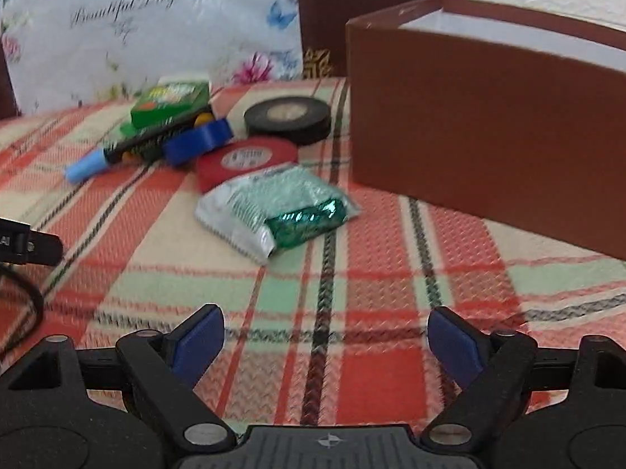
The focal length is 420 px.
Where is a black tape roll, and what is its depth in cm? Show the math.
Position in the image: (300, 119)
Endpoints: (245, 121), (331, 121)
Apparent size = 331 − 245 = 86 px
Physical size ≈ 7.1 cm
Distance = focal length × physical size / apparent size = 420 × 7.1 / 86 = 34.7 cm
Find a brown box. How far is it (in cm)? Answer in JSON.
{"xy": [621, 145], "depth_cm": 15.6}
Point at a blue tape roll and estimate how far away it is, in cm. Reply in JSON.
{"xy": [209, 137], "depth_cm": 28.2}
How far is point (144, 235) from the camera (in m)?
0.225
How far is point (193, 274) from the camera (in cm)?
19.6
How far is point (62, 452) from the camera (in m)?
0.044
